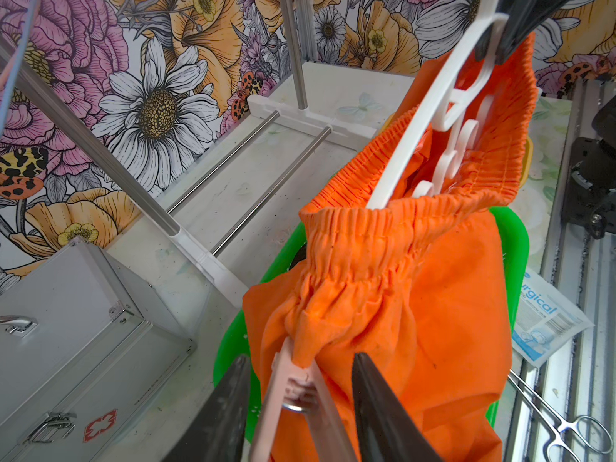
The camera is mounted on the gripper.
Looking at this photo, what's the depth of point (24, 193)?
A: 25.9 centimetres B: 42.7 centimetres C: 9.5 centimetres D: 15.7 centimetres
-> B
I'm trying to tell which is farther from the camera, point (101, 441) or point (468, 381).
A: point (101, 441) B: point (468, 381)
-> A
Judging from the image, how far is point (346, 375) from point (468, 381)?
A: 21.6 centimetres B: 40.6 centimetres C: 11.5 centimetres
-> C
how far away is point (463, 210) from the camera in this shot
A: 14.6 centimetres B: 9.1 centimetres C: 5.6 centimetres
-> A
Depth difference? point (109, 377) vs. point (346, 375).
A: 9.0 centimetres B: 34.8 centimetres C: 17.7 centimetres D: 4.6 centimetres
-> C
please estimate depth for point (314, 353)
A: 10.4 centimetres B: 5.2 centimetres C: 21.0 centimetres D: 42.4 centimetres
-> A
